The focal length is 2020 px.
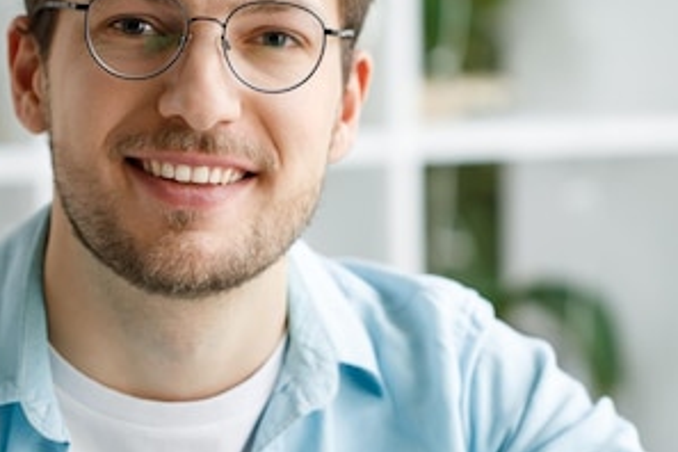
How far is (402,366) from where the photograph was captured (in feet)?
6.02

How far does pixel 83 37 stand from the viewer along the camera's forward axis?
173 centimetres

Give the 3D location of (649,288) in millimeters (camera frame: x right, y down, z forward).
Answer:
(518, 105, 3378)

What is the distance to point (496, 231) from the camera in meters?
3.47

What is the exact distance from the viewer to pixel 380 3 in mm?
3054

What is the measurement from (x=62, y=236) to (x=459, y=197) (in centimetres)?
171

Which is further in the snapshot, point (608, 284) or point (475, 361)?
point (608, 284)

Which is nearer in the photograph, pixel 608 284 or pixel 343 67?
pixel 343 67

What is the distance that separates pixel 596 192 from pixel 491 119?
11.4 inches

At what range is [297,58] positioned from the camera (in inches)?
67.7

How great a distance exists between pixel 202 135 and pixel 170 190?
6 centimetres

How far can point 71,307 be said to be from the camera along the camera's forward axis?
1.76m

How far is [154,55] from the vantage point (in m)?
1.69

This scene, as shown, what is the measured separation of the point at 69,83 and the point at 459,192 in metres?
1.75

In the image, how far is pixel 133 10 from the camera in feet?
5.54

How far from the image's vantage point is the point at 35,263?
1.78 m

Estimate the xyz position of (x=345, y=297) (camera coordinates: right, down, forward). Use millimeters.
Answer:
(6, 68, 1907)

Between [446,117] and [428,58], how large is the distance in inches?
6.0

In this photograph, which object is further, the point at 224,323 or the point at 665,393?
the point at 665,393

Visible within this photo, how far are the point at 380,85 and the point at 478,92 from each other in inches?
8.2

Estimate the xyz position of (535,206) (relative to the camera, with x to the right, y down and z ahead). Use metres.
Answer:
(0.34, -0.03, 3.47)
